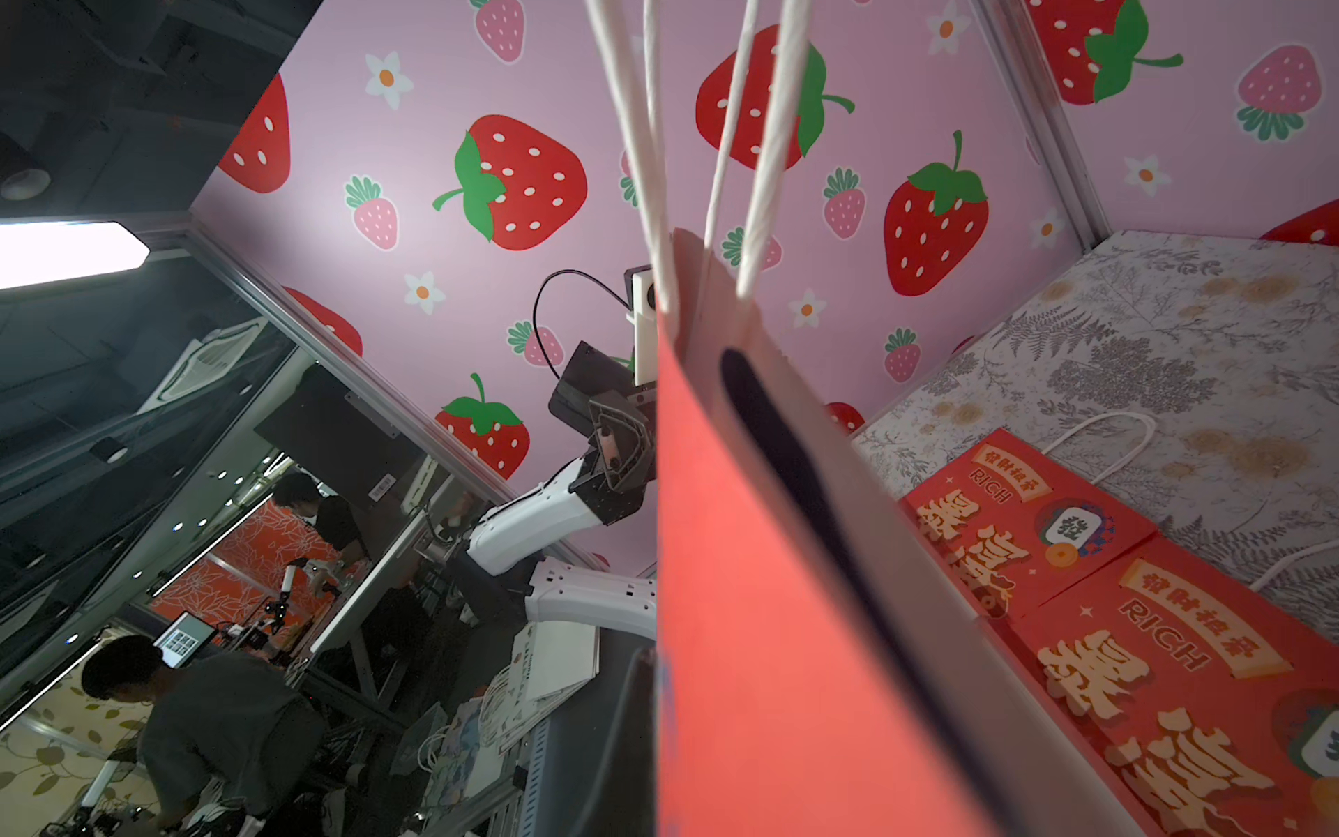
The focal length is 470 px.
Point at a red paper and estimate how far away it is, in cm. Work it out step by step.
Location: (1025, 530)
Edge pixels: (978, 444), (1074, 582)
Apparent size = √((1074 - 978)² + (582 - 444)²) = 168 px
Real size ≈ 19.5 cm
Depth = focal length · real size / apparent size = 470 · 19.5 / 168 = 54.6 cm
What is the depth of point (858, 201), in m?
0.723
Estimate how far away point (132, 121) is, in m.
1.965
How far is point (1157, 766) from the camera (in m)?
0.345
